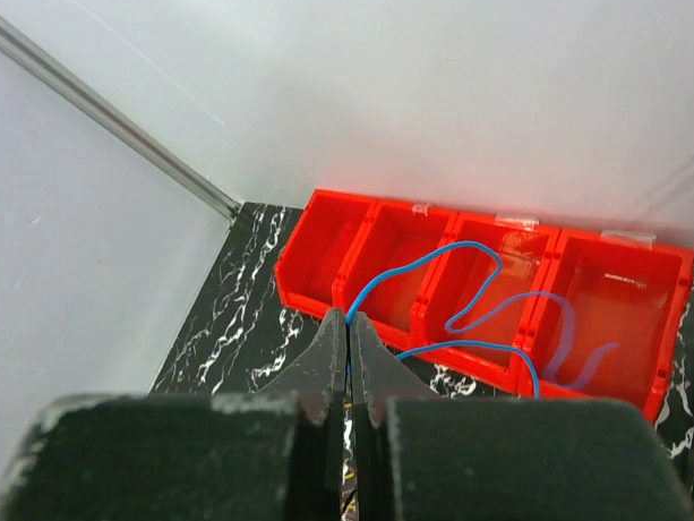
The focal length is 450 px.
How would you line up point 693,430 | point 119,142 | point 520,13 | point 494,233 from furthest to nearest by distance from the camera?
point 119,142, point 494,233, point 693,430, point 520,13

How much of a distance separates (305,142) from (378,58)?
0.202 meters

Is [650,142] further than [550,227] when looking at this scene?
No

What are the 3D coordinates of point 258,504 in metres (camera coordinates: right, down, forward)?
(-0.006, 0.017, 0.030)

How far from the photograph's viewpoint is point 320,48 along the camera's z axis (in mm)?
395

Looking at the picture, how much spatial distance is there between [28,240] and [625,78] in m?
0.761

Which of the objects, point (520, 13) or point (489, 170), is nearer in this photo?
point (520, 13)

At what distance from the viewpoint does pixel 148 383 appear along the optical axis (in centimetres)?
79.6

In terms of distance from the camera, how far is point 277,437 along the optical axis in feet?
0.113

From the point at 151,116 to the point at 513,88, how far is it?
1.778 feet

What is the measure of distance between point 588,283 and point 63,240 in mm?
749

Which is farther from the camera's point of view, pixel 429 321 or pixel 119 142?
pixel 119 142

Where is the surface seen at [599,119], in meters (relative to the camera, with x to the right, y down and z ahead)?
(0.202, -0.113, 0.348)

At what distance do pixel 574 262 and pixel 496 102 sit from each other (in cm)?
23.0

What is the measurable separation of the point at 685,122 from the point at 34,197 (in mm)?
784

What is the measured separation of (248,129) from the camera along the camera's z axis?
0.590m

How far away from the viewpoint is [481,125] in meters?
0.408

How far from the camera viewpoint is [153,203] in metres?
0.799

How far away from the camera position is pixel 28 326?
67.6cm

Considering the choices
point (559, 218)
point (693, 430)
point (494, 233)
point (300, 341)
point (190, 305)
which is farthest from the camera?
point (190, 305)

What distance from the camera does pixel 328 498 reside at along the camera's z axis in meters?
0.060

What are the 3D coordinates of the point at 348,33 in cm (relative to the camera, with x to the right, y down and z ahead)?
(0.1, -18.8, 36.7)

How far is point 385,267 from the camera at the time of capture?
2.127ft
